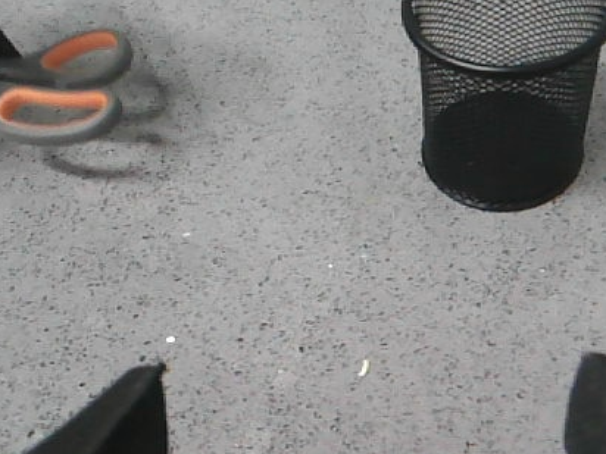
> Is pixel (x=287, y=410) nearer the camera than pixel (x=190, y=228), or is it the reverse?
Pixel (x=287, y=410).
> please estimate depth for pixel (x=318, y=202)
37.0 centimetres.
> depth check: pixel (x=455, y=445) beyond pixel (x=469, y=47)?
No.
> Find the depth of pixel (x=596, y=105).
37.4 centimetres.
> How far away from the viewer does pixel (x=483, y=128) sit?
30.8 centimetres.
